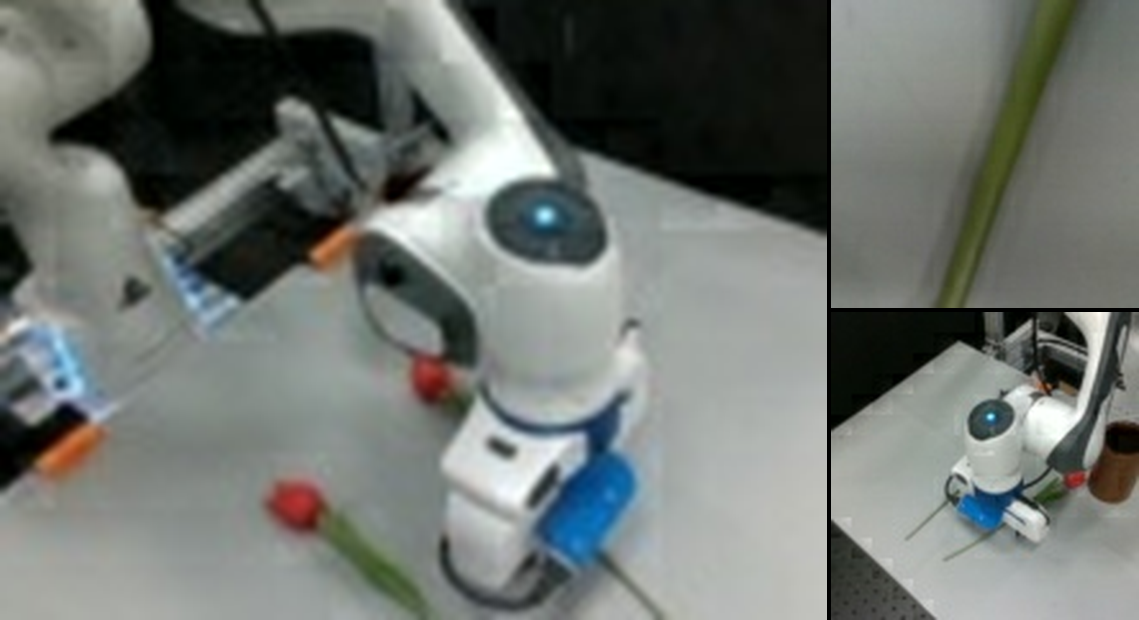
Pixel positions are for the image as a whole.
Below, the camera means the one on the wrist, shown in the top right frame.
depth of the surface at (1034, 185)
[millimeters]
61
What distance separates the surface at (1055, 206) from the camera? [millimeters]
63
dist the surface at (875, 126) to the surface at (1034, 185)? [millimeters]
26
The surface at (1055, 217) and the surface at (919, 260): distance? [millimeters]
25
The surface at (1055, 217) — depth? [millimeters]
64
